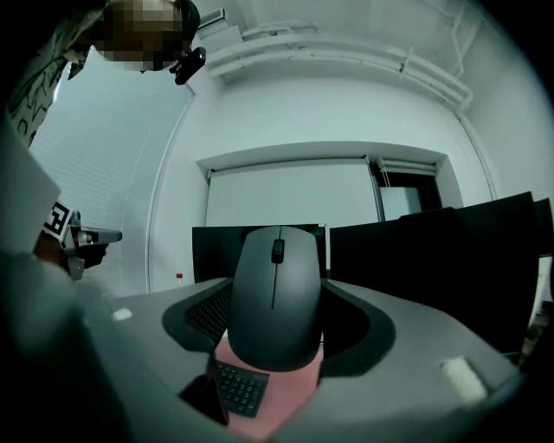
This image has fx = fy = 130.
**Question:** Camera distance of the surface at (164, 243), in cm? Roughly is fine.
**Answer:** Approximately 63 cm.

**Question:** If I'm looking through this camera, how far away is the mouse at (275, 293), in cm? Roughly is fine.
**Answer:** Looks like 9 cm.

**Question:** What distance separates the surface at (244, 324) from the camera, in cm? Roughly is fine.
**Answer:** Depth: 8 cm.

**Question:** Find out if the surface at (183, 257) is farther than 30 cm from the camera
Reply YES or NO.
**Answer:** YES

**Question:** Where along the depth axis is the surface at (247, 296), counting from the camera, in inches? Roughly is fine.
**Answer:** It's about 4 in away.

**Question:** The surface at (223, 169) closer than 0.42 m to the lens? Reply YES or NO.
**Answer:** NO

